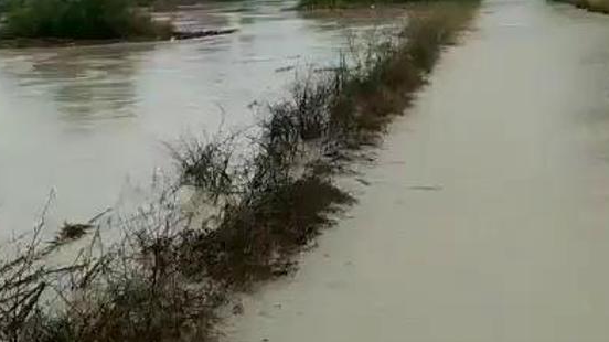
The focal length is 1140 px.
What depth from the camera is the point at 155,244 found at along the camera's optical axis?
699 cm

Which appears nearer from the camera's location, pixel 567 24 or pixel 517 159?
pixel 517 159

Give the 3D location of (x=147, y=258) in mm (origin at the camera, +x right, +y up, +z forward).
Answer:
(-976, -545, 7097)

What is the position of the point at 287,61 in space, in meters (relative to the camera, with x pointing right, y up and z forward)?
(-0.40, 2.58, 26.80)

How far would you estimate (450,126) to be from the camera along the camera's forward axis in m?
15.0

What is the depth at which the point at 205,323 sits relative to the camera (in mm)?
6248

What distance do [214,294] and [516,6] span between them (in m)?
59.7

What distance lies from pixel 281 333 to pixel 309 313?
367 millimetres

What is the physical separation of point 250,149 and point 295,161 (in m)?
1.79

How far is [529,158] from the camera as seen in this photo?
12.2 meters

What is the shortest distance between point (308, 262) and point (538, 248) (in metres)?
1.66

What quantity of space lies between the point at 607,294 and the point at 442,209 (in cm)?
281

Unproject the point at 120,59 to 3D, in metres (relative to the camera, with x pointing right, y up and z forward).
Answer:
(-4.83, 2.95, 30.06)

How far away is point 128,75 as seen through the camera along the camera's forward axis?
2474cm

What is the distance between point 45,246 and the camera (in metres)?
8.60

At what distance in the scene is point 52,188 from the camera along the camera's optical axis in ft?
37.0

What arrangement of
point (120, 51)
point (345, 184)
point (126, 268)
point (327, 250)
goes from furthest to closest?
point (120, 51), point (345, 184), point (327, 250), point (126, 268)

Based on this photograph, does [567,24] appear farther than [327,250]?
Yes

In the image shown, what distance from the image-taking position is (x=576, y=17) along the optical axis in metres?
47.0

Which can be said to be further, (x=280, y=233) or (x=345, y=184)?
(x=345, y=184)

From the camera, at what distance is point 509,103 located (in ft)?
57.2

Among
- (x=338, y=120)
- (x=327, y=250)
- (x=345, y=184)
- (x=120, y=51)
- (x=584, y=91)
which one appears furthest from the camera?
(x=120, y=51)

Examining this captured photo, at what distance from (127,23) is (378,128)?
2631 cm
